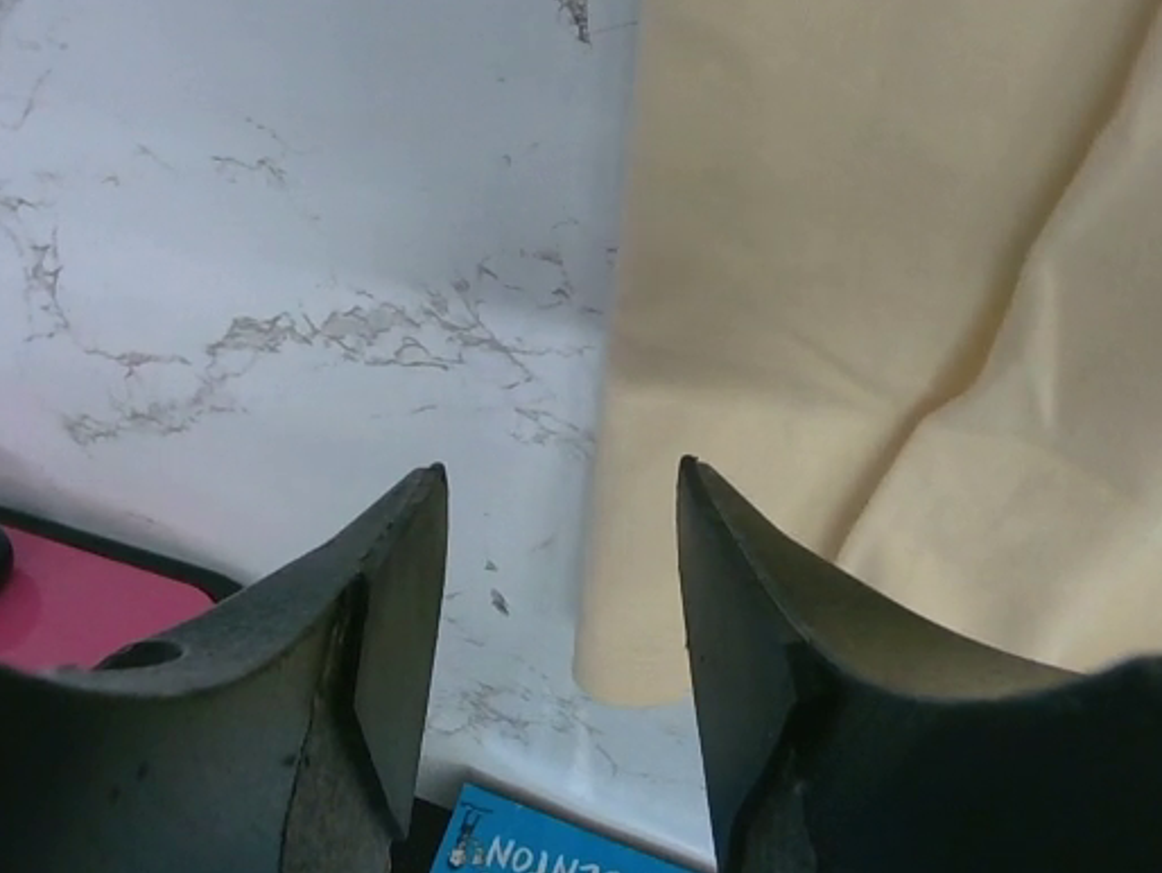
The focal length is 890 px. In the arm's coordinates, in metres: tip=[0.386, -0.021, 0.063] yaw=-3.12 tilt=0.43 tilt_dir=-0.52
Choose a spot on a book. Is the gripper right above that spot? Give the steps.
Book: at (507, 853)
Going straight down, the gripper lands at: (640, 336)
Gap right in the image ≈ -0.033 m
Gap up in the image ≈ -0.220 m
Image right, in the arm's axes = (cos(yaw), sin(yaw)) = (cos(-3.12), sin(-3.12)) = (-1.000, -0.022)
Image up, in the arm's axes = (-sin(yaw), cos(yaw)) = (0.022, -1.000)
Move = gap right × image right + gap up × image up = -0.033 × (-1.000, -0.022) + (-0.220) × (0.022, -1.000) = (0.028, 0.221) m
Goal = tip + move = (0.386, -0.021) + (0.028, 0.221) = (0.414, 0.200) m
Distance to move = √(0.028² + 0.221²) = 0.223 m
Lined up (within 0.02 m)? 0.223 ≥ 0.02, so no
